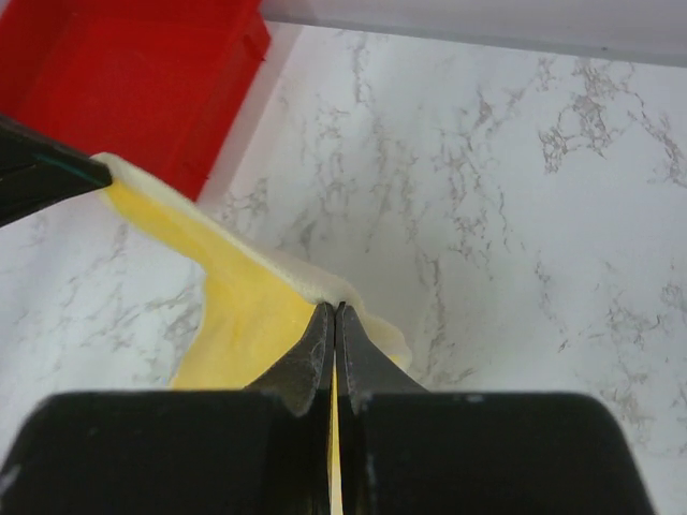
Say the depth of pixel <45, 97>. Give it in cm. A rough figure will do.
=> 66 centimetres
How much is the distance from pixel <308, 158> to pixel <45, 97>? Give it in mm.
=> 481 millimetres
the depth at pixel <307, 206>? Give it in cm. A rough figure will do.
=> 48 centimetres
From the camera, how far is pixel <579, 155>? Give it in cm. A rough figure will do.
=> 41 centimetres
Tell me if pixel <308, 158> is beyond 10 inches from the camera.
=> yep
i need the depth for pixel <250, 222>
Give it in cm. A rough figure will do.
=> 50 centimetres
